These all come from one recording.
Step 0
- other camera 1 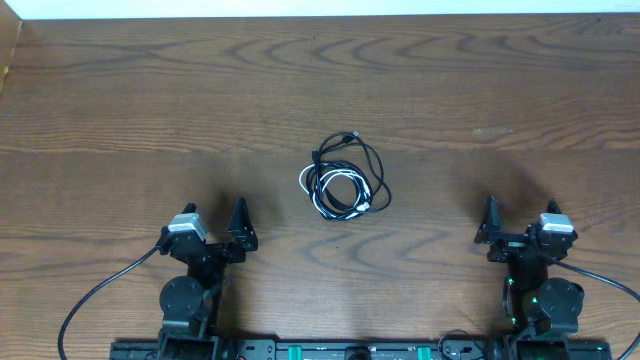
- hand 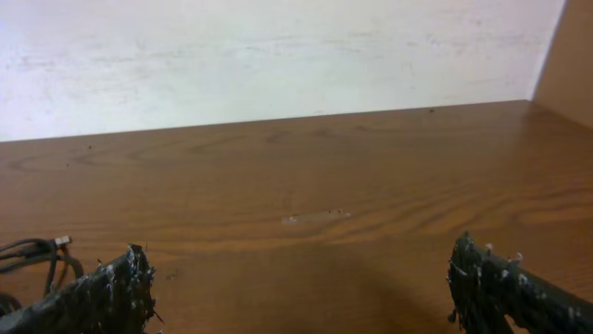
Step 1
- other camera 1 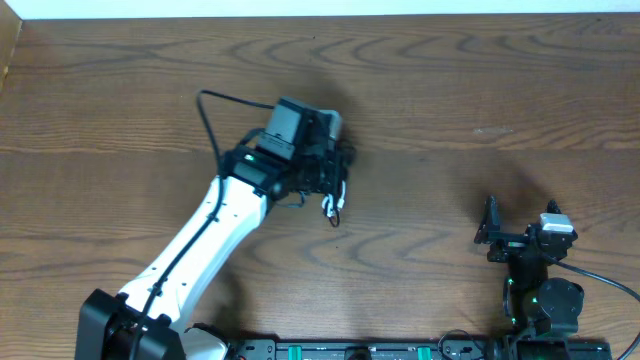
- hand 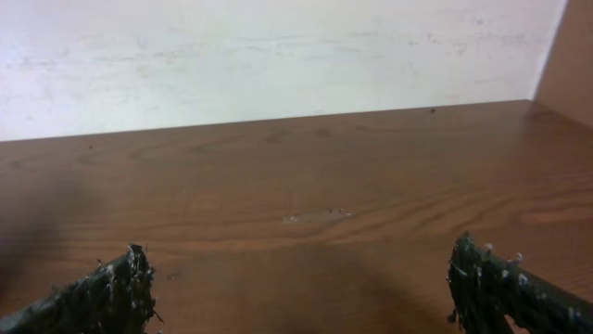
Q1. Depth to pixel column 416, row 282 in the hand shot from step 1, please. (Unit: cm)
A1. Approx. 27.5 centimetres.

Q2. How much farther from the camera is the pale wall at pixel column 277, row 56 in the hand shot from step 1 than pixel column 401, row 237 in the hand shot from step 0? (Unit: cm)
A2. 23.4 centimetres.

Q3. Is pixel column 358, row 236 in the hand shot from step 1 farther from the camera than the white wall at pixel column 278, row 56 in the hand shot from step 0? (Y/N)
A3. N.

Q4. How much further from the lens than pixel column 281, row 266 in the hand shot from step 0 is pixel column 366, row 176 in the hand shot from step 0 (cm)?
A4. Approx. 12.4 centimetres.

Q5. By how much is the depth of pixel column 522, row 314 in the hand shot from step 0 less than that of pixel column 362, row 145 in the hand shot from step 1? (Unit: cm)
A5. 44.0 centimetres.

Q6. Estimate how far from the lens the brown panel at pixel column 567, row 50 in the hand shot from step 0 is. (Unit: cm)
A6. Approx. 54.9 centimetres.

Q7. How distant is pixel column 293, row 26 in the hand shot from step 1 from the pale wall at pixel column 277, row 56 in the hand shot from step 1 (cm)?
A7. Approx. 5.8 centimetres.

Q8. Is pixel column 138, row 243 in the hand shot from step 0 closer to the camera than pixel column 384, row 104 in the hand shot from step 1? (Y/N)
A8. Y.

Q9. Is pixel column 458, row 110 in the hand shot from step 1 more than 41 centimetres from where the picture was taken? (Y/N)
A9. Y.

